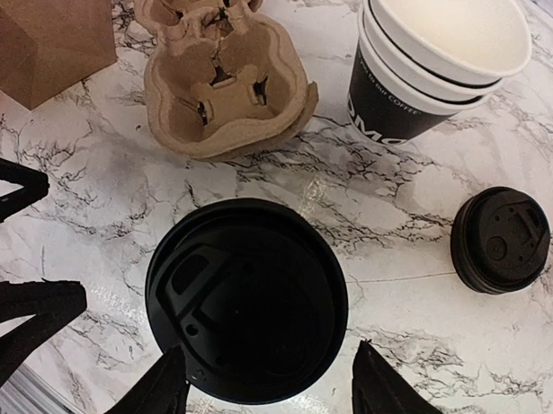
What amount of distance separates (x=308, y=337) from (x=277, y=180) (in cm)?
15.1

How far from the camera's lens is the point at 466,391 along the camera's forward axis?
0.216 meters

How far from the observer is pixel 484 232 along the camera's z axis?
0.657 ft

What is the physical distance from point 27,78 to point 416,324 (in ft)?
1.405

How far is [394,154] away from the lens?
0.800 feet

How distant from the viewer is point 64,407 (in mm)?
217

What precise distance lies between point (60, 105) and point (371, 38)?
0.298 meters

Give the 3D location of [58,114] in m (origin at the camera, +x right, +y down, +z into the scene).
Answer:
(-0.223, -0.096, 0.254)

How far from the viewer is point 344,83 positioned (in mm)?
253

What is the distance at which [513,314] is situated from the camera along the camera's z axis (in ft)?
0.735

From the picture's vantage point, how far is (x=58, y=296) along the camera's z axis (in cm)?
9.1

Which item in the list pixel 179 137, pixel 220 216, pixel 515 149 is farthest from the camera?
pixel 515 149

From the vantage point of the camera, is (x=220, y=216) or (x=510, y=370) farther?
(x=510, y=370)

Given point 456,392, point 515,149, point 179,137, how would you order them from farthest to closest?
1. point 515,149
2. point 456,392
3. point 179,137

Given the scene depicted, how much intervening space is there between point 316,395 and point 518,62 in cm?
26.1

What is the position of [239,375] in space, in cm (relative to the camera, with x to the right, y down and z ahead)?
(-1.4, 6.6, 10.8)

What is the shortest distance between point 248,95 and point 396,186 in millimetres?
138

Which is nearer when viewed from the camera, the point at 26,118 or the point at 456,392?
the point at 456,392

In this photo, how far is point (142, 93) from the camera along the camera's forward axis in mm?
254

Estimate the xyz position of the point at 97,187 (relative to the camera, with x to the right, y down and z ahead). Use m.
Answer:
(-0.159, -0.018, 0.244)

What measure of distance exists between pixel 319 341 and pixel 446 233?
0.182m

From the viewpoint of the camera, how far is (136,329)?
0.747 ft

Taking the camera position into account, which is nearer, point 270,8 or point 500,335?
point 500,335
